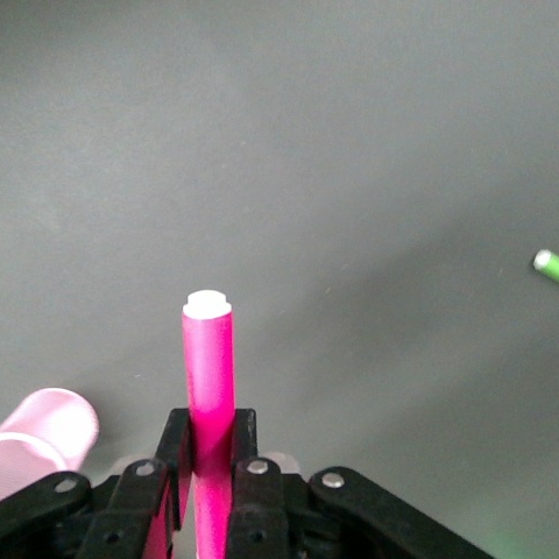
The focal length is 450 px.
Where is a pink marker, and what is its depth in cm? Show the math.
Pixel: (206, 319)
Edges: (192, 425), (232, 423)
Size in pixels = sqrt((232 - 192)^2 + (425 - 423)^2) = 40 px
Physical size ≈ 1.3 cm
Depth = focal length * physical size / size in pixels = 450 * 1.3 / 40 = 14.6 cm
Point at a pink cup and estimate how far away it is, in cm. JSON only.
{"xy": [46, 437], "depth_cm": 38.2}
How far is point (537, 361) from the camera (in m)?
0.470
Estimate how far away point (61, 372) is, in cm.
45.5
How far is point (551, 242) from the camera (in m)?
0.446
